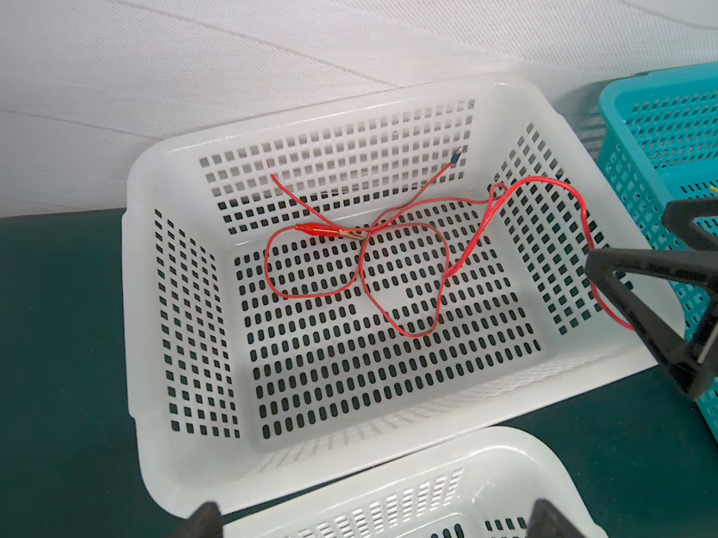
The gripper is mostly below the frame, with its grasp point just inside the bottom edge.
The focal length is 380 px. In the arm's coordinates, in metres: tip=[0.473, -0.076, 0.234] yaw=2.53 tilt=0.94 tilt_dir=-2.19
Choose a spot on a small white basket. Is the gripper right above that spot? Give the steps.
Small white basket: at (278, 395)
Going straight down, the gripper lands at: (367, 521)
Offset right in the picture ~ -0.074 m
Offset up in the picture ~ 0.088 m
Picture right, in the arm's axes = (cos(yaw), sin(yaw)) = (cos(2.53), sin(2.53)) = (-0.819, 0.574)
Picture up, in the arm's axes = (-sin(yaw), cos(yaw)) = (-0.574, -0.819)
Move = offset right * picture right + offset up * picture up = -0.074 * (-0.819, 0.574) + 0.088 * (-0.574, -0.819) = (0.010, -0.115) m
Target = tip + move = (0.473, -0.076) + (0.010, -0.115) = (0.483, -0.191) m
Length of the move = sqrt(0.010**2 + (-0.115)**2) = 0.115 m
Lined up (within 0.02 m)? 0.115 >= 0.02, so no
